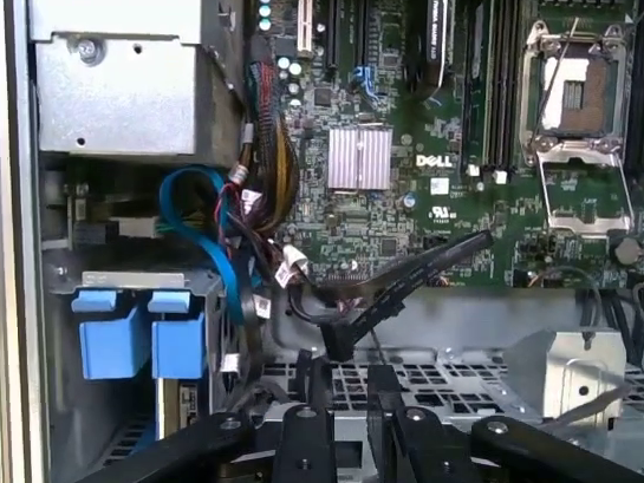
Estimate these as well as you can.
* **farther one between the motherboard @ (405, 185) and the point at (32, 90):** The motherboard @ (405, 185).
* **which farther the point at (449, 374) or the point at (37, 36):** The point at (449, 374).
* **estimated depth of the point at (466, 364):** 0.36 m.
* **the point at (628, 117) distance from the motherboard @ (405, 185):** 0.17 m.
